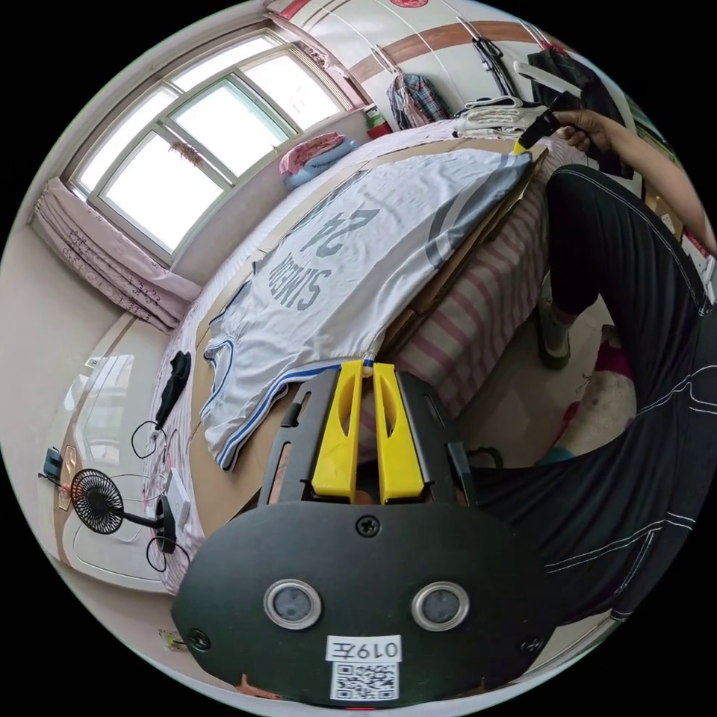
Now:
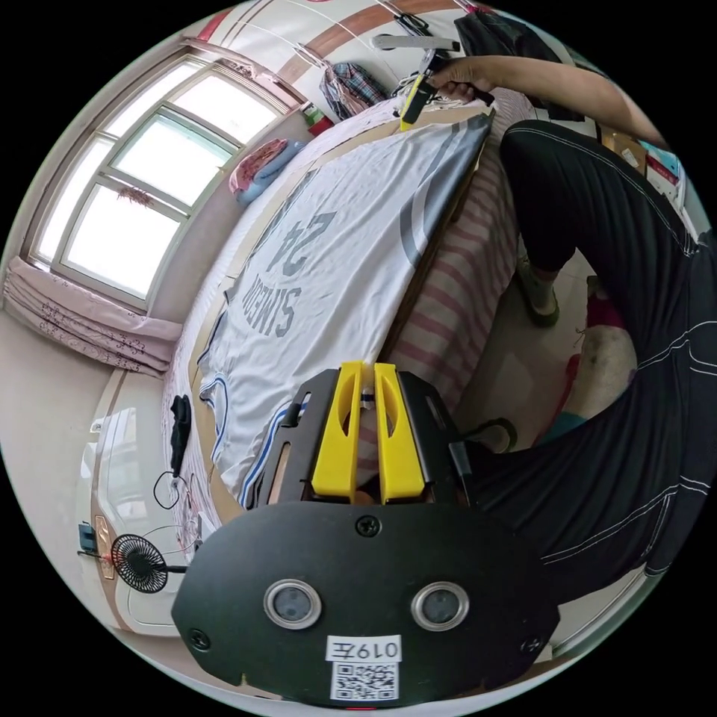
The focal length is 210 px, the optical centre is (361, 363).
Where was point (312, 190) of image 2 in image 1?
[360, 187]
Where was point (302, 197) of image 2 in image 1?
[350, 191]
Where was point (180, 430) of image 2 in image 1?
[174, 384]
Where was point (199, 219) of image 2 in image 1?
[242, 191]
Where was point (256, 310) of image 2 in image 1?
[282, 283]
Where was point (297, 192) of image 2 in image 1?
[345, 186]
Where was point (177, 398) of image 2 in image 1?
[179, 353]
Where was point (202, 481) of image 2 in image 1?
[183, 437]
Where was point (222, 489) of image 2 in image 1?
[203, 447]
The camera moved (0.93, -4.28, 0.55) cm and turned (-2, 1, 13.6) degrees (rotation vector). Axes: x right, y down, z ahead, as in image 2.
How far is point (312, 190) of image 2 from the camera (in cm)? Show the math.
In image 1: (360, 187)
Lens distortion: too large to triangulate
Depth by eye ≈ 72.0 cm
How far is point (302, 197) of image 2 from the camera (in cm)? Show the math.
In image 1: (350, 191)
Lens distortion: too large to triangulate
Depth by eye ≈ 75.5 cm
